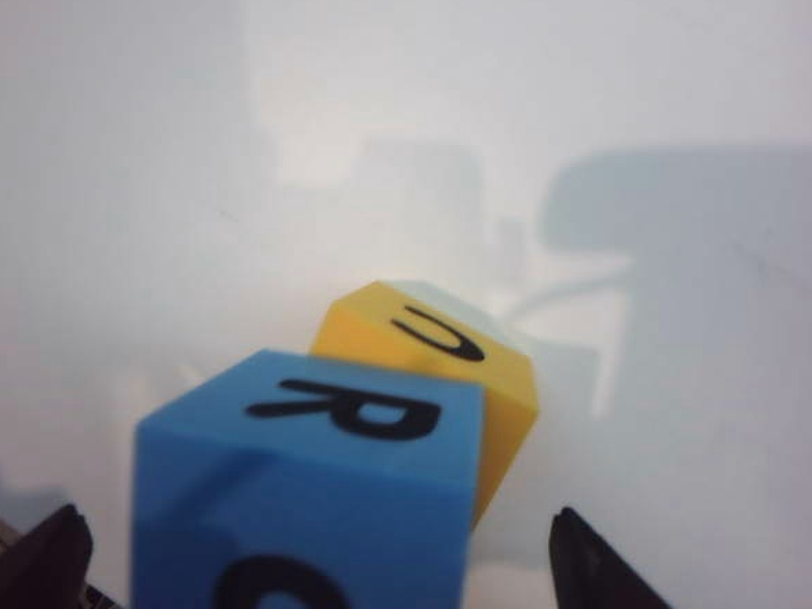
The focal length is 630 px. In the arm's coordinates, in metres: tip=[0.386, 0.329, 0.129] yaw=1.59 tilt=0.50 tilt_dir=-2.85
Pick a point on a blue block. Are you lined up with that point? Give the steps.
Blue block: pixel (305, 485)
Where the gripper would land: (320, 531)
Error right in the image ≈ -0.001 m
Error up in the image ≈ 0.010 m
Image right, in the arm's axes = (cos(yaw), sin(yaw)) = (cos(1.59), sin(1.59)) = (-0.019, 1.000)
Image up, in the arm's axes = (-sin(yaw), cos(yaw)) = (-1.000, -0.019)
Move = error right · image right + error up · image up = -0.001 · (-0.019, 1.000) + 0.010 · (-1.000, -0.019) = (-0.010, -0.001) m
Target = tip + move = (0.386, 0.329) + (-0.010, -0.001) = (0.376, 0.328) m
Length of the move = √((-0.010)² + (-0.001)²) = 0.010 m
Lined up (within 0.02 m)? 0.010 < 0.02, so yes
